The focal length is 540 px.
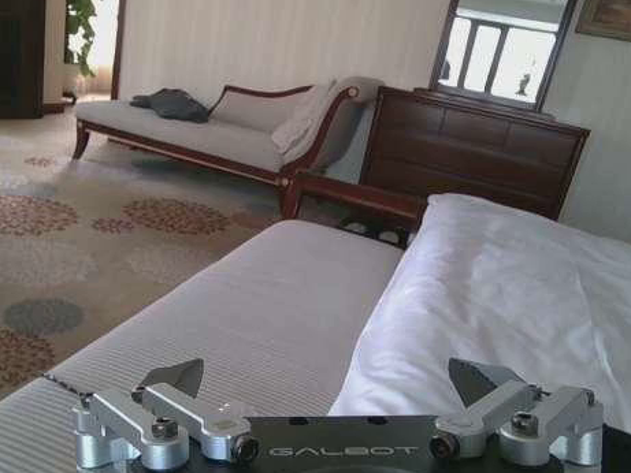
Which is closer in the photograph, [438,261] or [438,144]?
[438,261]

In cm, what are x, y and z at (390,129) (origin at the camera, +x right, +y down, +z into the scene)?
(43.9, -62.9, 318.8)

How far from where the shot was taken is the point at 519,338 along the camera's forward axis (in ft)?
2.796

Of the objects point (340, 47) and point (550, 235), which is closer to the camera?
point (550, 235)

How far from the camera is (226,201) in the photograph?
3309 mm

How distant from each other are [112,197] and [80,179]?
0.352 meters

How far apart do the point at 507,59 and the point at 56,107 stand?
3.735 meters

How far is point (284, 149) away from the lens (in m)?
3.208

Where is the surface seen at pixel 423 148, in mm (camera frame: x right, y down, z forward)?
(626, -511, 3161)

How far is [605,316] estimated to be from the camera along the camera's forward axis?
985 millimetres

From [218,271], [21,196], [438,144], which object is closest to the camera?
[218,271]

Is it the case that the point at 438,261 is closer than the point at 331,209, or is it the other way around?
the point at 438,261

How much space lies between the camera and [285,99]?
12.069ft

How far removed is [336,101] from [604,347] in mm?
2323

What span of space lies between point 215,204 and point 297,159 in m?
0.563

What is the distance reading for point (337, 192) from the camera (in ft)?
5.933

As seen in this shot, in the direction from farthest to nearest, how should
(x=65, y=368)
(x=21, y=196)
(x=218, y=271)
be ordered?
(x=21, y=196)
(x=218, y=271)
(x=65, y=368)

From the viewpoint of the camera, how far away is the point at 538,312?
960 millimetres

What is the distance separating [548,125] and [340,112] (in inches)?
44.26

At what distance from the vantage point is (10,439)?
655mm

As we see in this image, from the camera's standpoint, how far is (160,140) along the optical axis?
130.52 inches

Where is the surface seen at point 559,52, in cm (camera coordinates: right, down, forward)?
(143.0, -108.1, 321.6)

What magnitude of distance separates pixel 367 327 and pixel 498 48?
281.5 centimetres
